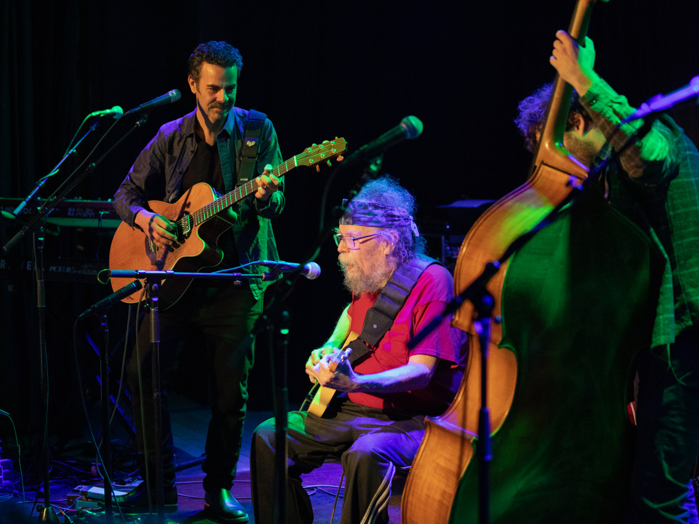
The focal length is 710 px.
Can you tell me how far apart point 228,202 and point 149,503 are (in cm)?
161

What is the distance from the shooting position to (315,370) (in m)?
2.68

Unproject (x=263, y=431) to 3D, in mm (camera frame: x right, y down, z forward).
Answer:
(-361, 711, 2976)

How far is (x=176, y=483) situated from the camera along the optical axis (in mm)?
4417

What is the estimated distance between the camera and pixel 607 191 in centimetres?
210

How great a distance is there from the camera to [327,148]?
331cm

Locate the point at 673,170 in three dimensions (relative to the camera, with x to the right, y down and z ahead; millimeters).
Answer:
(935, -264, 2049)

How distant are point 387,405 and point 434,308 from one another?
456 millimetres

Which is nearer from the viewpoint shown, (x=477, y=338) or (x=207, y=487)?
(x=477, y=338)

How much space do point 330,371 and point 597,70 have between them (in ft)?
14.0

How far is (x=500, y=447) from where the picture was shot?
204cm

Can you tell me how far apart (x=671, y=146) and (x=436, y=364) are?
120 centimetres

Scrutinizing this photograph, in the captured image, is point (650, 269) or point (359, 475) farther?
point (359, 475)

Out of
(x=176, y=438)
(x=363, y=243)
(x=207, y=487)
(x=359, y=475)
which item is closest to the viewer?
(x=359, y=475)

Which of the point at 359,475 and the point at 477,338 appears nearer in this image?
the point at 477,338

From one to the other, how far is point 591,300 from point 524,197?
0.36m

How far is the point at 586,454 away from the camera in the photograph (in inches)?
82.4

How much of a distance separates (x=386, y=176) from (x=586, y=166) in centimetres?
148

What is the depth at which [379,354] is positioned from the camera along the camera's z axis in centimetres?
290

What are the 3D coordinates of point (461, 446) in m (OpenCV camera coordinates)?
(0.33, 0.54, 2.07)

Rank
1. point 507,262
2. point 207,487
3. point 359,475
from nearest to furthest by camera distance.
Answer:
point 507,262 < point 359,475 < point 207,487

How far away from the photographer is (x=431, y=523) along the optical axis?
211 cm

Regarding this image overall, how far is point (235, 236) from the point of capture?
3.75 m
